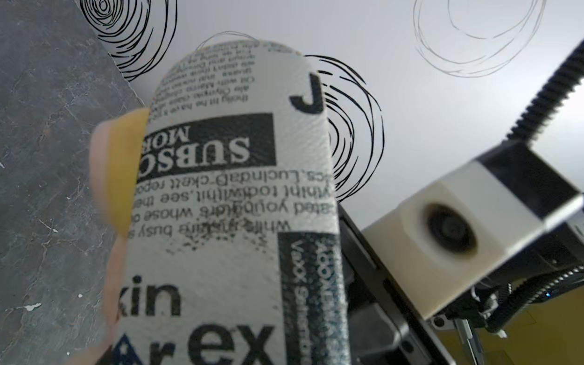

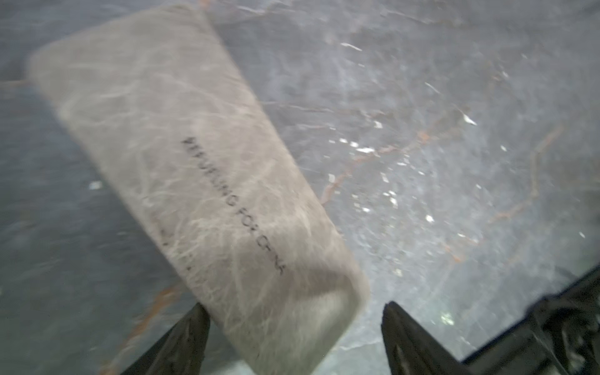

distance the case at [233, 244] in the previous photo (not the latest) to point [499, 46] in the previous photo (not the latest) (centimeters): 68.7
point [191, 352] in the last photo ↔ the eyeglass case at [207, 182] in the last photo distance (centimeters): 6.2
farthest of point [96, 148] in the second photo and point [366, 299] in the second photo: point [366, 299] in the second photo
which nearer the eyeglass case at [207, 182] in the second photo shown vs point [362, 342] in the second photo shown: eyeglass case at [207, 182] in the second photo shown
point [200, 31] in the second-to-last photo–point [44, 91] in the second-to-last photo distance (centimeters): 32.2
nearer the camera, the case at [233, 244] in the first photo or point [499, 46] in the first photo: case at [233, 244] in the first photo
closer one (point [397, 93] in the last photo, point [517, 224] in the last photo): point [397, 93] in the last photo
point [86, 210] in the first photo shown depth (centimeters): 37.5
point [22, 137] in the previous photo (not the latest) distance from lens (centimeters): 32.5
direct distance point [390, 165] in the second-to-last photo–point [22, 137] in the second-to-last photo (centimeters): 64.6
